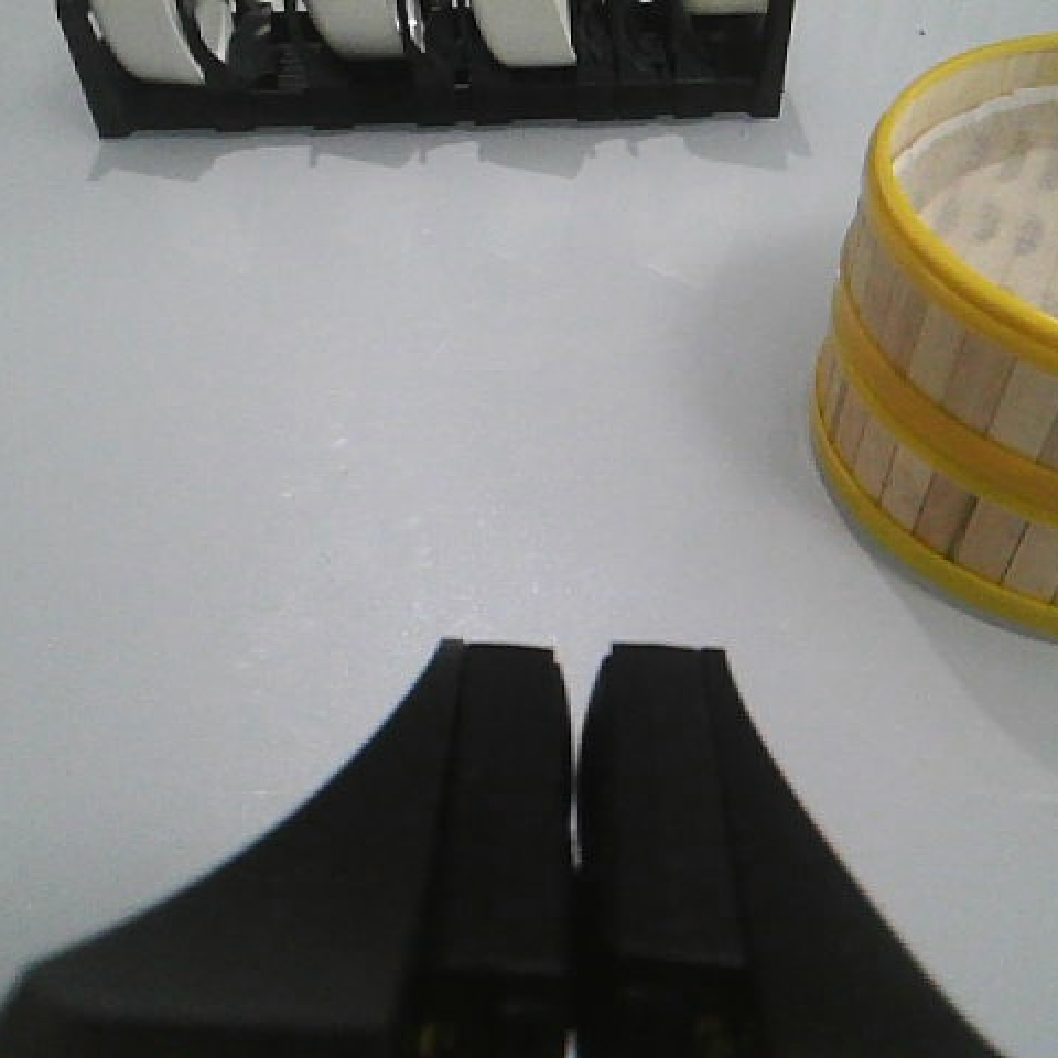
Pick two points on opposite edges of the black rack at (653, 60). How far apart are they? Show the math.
Real span ≈ 40.1 cm
Edges: (78, 69), (783, 69)
Span in the image = 783 − 78 = 705 px
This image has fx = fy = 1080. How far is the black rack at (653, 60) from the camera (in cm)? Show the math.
Depth = focal length × real span ÷ span in the image = 1080 × 40.1 ÷ 705 = 61.4 cm
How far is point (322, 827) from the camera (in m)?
0.08
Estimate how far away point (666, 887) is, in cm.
7.9
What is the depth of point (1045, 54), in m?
0.45
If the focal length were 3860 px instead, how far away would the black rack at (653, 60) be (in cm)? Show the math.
Depth = focal length × real span ÷ span in the image = 3860 × 40.1 ÷ 705 = 219.6 cm
